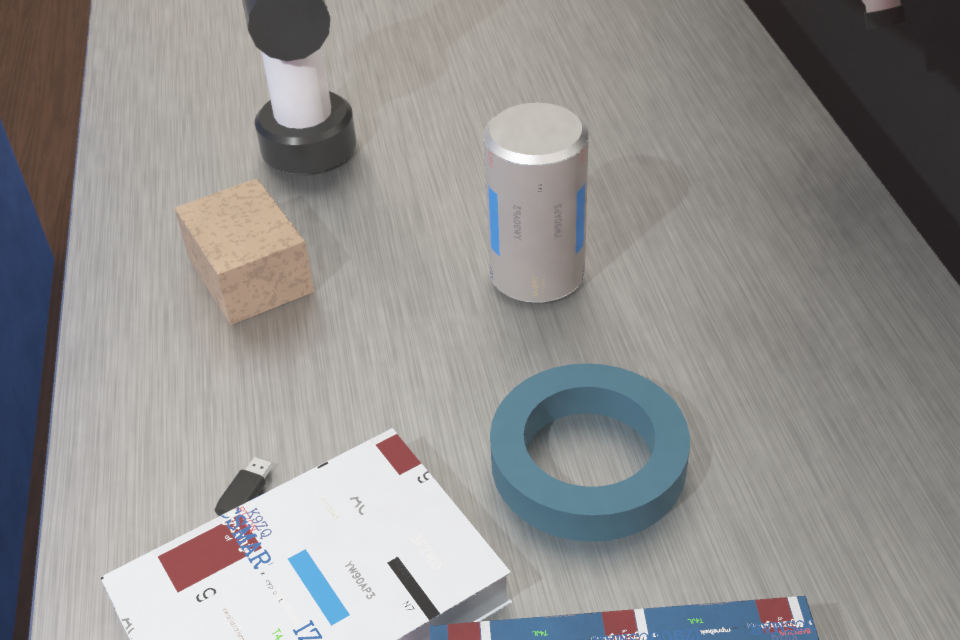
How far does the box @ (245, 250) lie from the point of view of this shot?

77.1 cm

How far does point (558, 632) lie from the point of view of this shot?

56.8 cm

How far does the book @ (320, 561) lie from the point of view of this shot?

61.1 cm

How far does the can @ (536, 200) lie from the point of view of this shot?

72.6 cm

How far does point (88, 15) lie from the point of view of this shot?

242.2 cm

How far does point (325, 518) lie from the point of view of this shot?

63.1 cm

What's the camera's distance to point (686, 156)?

90.6 cm

